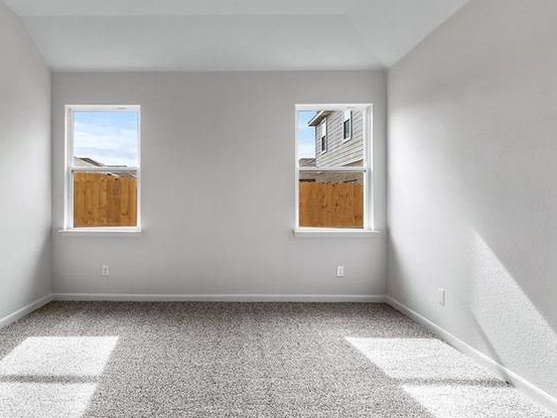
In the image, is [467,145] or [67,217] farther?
[67,217]

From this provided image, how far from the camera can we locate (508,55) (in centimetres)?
252

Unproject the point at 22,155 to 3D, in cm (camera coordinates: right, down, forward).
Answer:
(-234, -49, 319)

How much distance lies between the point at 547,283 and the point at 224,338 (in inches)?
82.5

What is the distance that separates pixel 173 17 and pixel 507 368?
3599 mm

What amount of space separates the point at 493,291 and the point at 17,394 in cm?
295

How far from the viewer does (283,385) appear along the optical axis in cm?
236

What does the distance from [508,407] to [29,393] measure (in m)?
2.63

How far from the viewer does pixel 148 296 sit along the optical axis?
396 cm

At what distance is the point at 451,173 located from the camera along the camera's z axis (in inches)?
123

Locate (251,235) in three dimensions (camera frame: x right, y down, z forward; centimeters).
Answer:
(-32, 27, 412)

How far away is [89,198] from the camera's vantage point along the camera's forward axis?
156 inches

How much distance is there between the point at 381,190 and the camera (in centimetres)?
432

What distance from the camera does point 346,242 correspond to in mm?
4247

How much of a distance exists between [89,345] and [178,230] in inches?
60.0

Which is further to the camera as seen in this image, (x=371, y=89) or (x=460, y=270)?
(x=371, y=89)

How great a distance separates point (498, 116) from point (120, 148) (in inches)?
133

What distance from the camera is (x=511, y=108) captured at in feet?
8.27

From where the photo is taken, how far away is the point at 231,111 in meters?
4.02

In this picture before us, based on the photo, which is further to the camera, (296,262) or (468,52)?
(296,262)

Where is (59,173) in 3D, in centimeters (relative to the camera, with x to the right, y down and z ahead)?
(-235, -38, 380)
